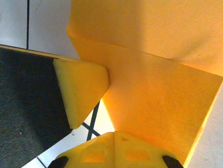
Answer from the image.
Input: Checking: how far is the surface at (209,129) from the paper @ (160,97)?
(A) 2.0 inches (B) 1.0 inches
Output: B
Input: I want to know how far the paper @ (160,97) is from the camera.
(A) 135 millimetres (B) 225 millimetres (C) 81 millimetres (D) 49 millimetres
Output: C
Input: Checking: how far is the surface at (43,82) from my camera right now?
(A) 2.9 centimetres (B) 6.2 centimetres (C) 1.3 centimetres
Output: B
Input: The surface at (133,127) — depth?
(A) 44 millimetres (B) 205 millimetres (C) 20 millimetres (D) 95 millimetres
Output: D
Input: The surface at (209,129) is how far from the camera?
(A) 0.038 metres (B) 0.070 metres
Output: B
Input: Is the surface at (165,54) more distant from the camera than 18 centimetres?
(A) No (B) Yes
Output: A
